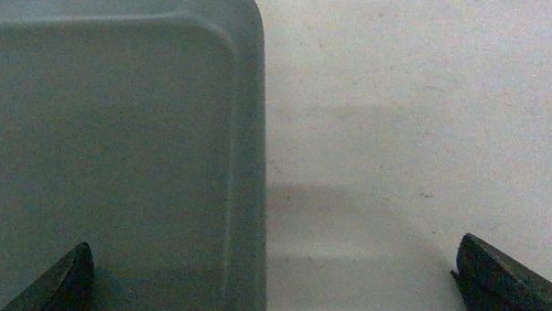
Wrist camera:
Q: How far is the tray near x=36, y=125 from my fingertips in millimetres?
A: 83
